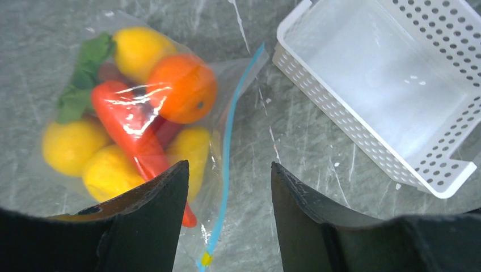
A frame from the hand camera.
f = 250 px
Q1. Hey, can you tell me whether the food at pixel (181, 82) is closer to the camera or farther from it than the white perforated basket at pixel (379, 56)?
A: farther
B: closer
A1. B: closer

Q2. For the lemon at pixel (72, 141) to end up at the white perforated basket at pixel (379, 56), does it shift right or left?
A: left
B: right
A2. B: right

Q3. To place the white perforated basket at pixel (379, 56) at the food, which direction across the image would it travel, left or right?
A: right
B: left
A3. B: left

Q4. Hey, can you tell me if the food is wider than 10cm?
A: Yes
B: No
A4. B: No

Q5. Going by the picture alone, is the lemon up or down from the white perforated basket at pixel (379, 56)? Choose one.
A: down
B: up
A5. A: down

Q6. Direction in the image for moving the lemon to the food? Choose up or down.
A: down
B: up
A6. B: up

